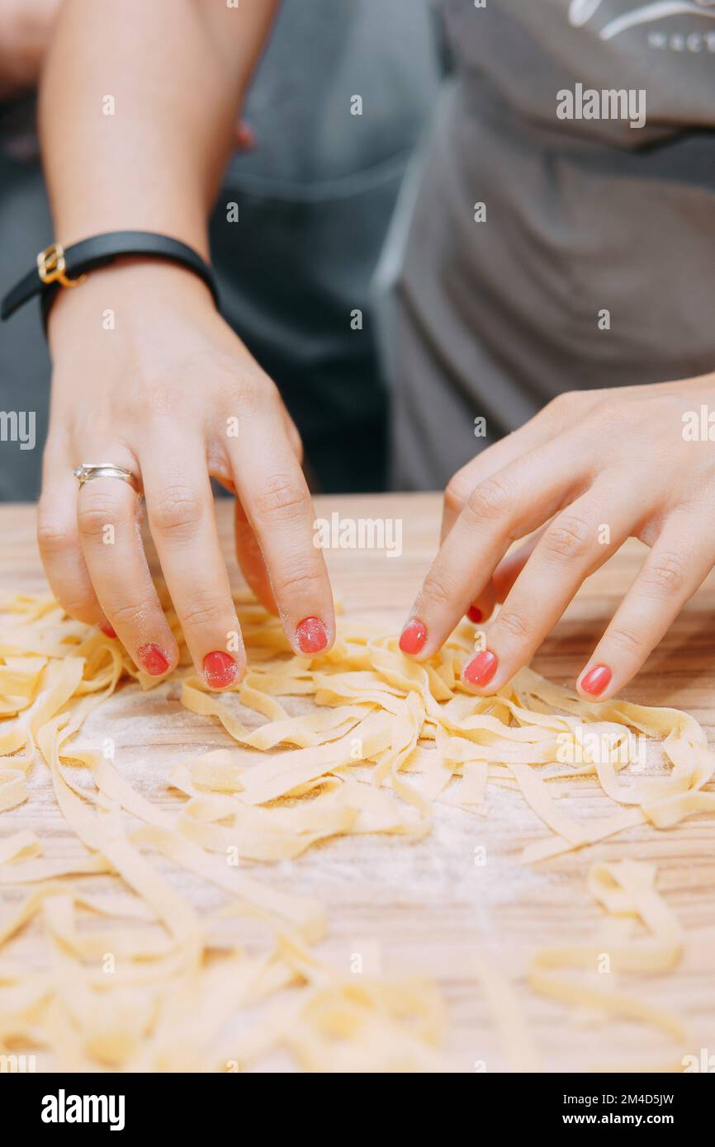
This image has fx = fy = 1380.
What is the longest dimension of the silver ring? It's 0.020 m long.
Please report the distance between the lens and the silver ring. It's about 0.422 m away.
